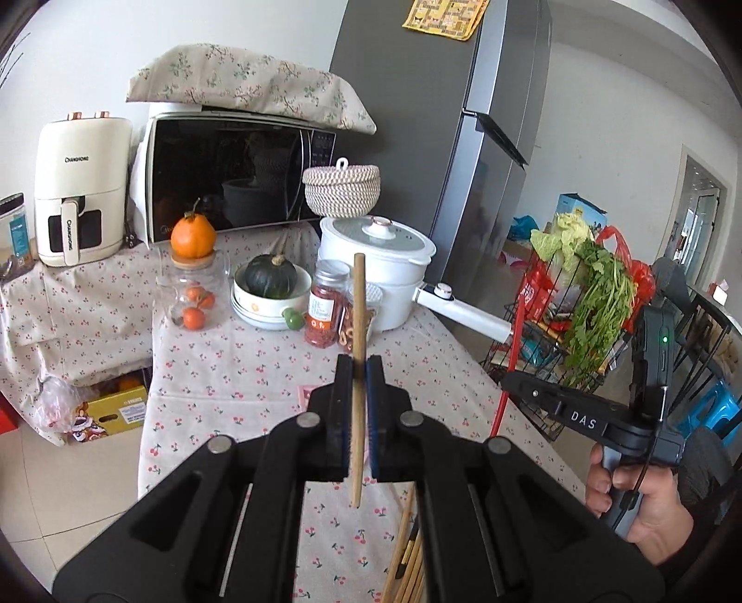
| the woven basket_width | 16 cm. |
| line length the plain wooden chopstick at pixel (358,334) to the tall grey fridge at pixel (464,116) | 71 cm. |
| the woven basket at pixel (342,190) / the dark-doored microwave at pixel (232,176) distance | 23 cm. |
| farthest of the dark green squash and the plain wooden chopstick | The dark green squash. |
